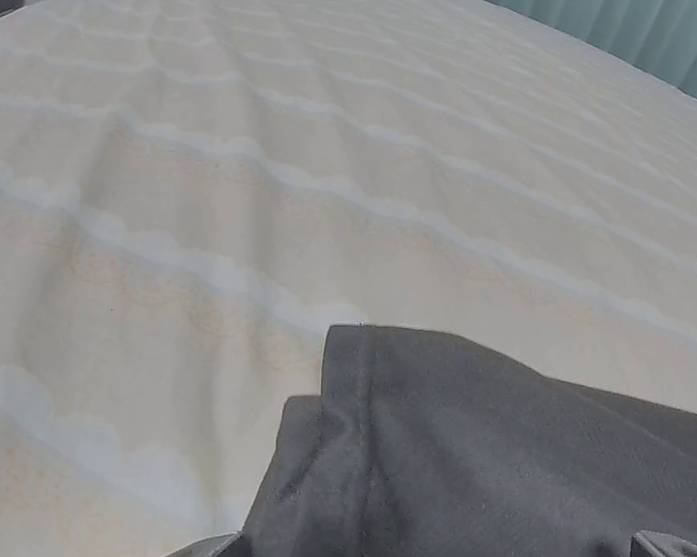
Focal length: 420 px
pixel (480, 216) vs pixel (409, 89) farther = pixel (409, 89)
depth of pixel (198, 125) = 0.24 metres
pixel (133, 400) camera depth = 0.12 metres
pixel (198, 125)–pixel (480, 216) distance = 0.17 metres
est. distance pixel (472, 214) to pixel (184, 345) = 0.15 metres
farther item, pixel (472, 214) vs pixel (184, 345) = pixel (472, 214)
